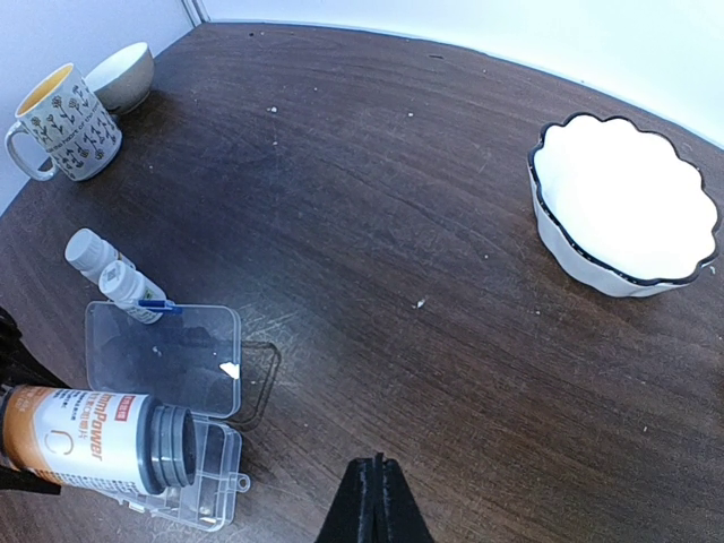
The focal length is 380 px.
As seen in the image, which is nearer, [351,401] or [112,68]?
[351,401]

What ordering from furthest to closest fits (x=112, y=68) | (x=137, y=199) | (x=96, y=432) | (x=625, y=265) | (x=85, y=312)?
(x=112, y=68) → (x=137, y=199) → (x=85, y=312) → (x=625, y=265) → (x=96, y=432)

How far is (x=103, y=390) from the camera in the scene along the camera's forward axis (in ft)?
0.760

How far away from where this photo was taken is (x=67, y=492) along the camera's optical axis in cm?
19.3

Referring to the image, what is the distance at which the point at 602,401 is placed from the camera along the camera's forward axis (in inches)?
7.22

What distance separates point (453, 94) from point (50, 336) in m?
0.438

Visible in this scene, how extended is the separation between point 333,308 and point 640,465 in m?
0.213

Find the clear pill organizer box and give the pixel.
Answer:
(215, 473)

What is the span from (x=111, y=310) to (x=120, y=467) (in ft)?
0.576

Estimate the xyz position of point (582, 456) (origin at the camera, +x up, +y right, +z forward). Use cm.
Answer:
(-10.3, 11.8, 17.1)

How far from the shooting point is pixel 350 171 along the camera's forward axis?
0.294m

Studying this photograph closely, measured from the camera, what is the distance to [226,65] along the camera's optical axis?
0.433 metres

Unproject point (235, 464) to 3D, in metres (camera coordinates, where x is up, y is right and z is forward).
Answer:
(-0.115, -0.078, 0.197)

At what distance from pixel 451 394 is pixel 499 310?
0.058 metres

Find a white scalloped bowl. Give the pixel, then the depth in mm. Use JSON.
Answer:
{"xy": [626, 209], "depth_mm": 231}

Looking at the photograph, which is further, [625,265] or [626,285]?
[625,265]

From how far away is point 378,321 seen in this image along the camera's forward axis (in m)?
0.230

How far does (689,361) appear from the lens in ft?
0.593

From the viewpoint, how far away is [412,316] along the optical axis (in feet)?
0.750
